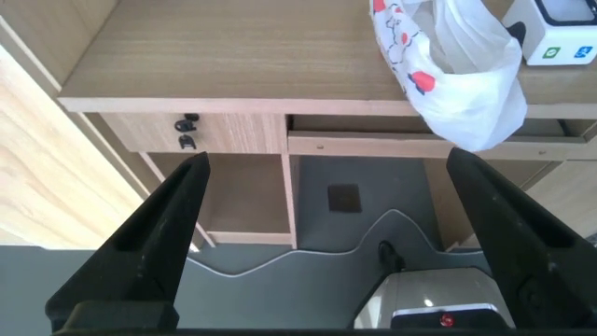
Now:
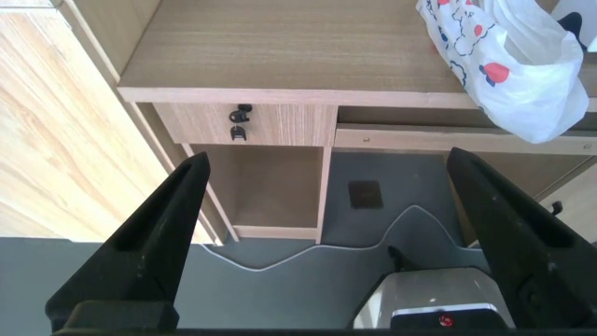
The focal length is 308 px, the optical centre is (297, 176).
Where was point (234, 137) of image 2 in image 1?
[184, 146]
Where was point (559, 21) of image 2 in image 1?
[508, 27]
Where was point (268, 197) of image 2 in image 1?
[242, 202]
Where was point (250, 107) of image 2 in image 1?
[197, 116]
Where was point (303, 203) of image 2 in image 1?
[278, 208]
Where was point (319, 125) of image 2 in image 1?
[269, 133]
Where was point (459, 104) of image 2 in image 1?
[401, 111]
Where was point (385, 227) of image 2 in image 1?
[362, 231]
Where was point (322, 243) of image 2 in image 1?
[299, 248]
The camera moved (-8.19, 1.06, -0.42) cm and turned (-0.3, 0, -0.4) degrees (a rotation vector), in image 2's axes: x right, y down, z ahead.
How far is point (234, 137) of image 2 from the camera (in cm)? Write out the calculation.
Same point in image 1: (184, 146)
Lens distortion: small
Without the rotation = (184, 146) rotated by (0.3, 0, 0.4) degrees = (184, 144)
Shift in x = 184 - 234 = -50 px
Pixels from centre = 184 - 297 = -113 px
Depth = (focal length · move right - pixels from centre · move ahead) / shift = (308 · (-8.19) - (-113) · (-0.42)) / (-50) = (-2522.52 - 47.46) / (-50) = -2569.98 / (-50) = 51.4 cm
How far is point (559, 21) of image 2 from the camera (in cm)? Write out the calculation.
Same point in image 1: (508, 27)
Lens distortion: small
Without the rotation = (508, 27) rotated by (0.3, 0, 0.4) degrees = (510, 26)
Shift in x = 510 - 559 = -49 px
Pixels from centre = 510 - 297 = 213 px
Depth = (focal length · move right - pixels from centre · move ahead) / shift = (308 · (-8.19) - 213 · (-0.42)) / (-49) = (-2522.52 - (-89.46)) / (-49) = -2433.06 / (-49) = 49.7 cm
